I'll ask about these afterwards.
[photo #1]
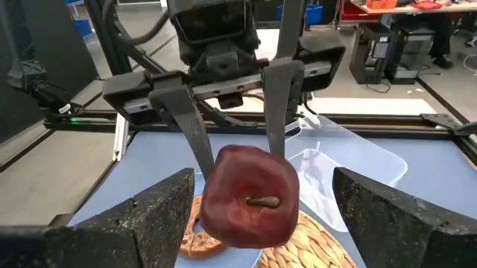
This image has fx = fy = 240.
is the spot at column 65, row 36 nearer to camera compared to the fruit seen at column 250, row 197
nope
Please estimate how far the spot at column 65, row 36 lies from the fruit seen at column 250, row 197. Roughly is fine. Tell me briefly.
It comes to 3.1 m.
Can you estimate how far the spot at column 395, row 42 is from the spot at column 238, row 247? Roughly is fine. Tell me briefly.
That's roughly 2.8 m.
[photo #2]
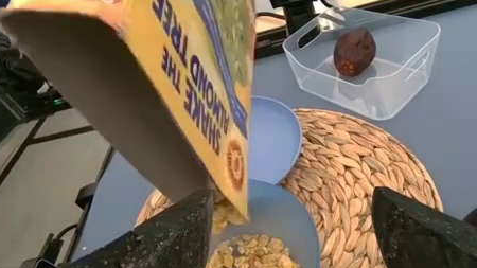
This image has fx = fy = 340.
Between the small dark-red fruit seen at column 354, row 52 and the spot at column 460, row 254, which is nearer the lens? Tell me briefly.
I'd say the spot at column 460, row 254.
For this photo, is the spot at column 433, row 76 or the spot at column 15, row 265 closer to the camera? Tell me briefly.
The spot at column 433, row 76 is in front.
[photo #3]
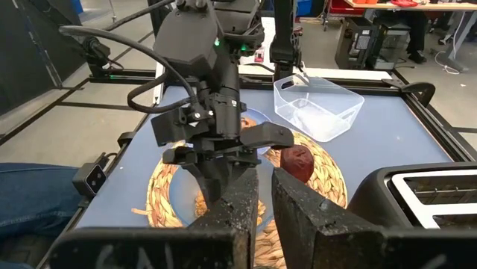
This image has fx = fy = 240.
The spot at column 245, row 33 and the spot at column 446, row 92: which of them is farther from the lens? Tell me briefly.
The spot at column 446, row 92 lies farther out.
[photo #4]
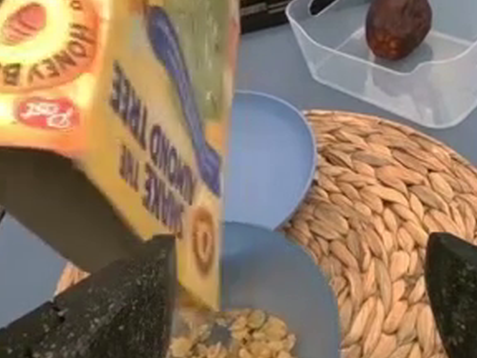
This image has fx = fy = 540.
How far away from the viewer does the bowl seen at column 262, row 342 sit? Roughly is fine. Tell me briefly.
Close to 0.4 m.
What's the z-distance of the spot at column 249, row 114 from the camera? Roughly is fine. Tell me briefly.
It's 0.5 m away.
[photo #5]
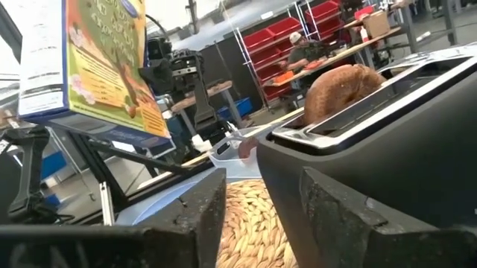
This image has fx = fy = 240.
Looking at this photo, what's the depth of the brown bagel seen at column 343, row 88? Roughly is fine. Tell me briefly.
Its depth is about 0.2 m.
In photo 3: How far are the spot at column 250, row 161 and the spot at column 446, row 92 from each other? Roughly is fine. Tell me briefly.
Looks like 3.0 m.
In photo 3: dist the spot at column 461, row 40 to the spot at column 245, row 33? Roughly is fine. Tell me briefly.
About 3.8 m apart.
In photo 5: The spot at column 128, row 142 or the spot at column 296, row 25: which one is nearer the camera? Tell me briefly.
Going with the spot at column 128, row 142.
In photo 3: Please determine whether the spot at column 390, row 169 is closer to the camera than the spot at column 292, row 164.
yep
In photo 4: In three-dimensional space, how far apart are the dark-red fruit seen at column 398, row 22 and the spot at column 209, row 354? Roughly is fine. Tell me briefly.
0.3 m
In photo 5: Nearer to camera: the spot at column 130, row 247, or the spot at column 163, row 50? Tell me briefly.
The closer one is the spot at column 130, row 247.
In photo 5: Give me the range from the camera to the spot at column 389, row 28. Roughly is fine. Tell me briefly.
Maybe 2.8 m.
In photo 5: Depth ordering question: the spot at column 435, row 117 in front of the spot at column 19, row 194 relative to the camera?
yep
